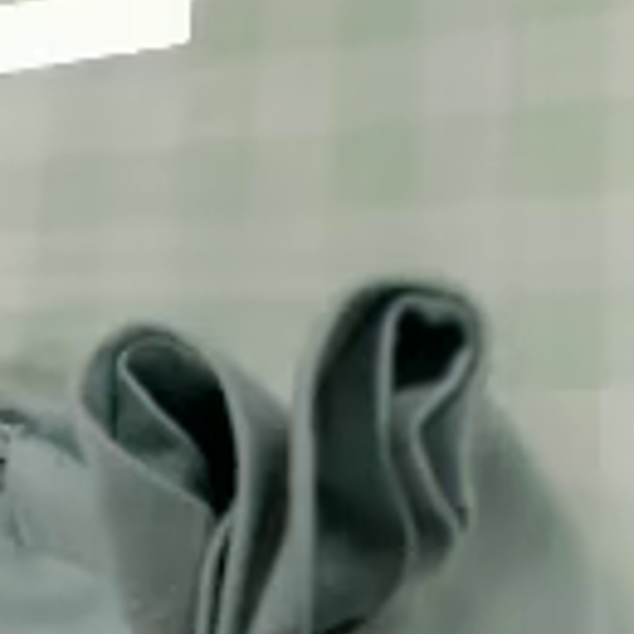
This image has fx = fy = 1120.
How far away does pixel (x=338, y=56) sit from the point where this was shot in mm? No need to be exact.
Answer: 524
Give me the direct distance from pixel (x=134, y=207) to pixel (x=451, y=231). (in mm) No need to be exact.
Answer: 156
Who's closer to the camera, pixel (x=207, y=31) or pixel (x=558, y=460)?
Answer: pixel (x=558, y=460)
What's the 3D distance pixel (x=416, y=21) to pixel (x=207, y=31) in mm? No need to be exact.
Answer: 103
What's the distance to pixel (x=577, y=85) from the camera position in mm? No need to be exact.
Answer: 479
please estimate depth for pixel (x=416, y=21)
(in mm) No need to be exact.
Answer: 516
